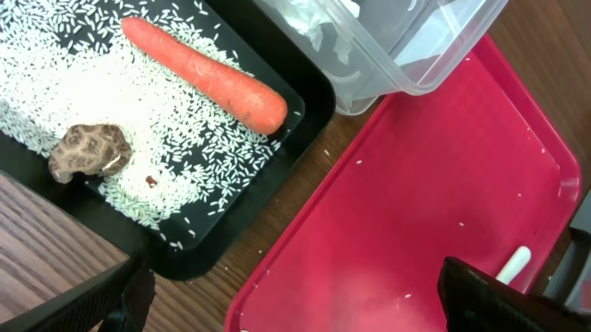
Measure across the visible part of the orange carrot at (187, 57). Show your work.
Actual size ≈ 12.7 cm
Endpoints: (133, 18), (280, 123)
Apparent size = √((280 − 133)² + (123 − 18)²) = 181 px
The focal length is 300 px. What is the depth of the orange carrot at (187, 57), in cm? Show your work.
Depth = focal length × actual size / apparent size = 300 × 12.7 / 181 = 21.0 cm
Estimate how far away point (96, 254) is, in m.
0.222
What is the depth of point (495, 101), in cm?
34.9
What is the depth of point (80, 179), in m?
0.214
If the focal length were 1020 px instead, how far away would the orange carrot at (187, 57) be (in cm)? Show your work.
Depth = focal length × actual size / apparent size = 1020 × 12.7 / 181 = 71.6 cm
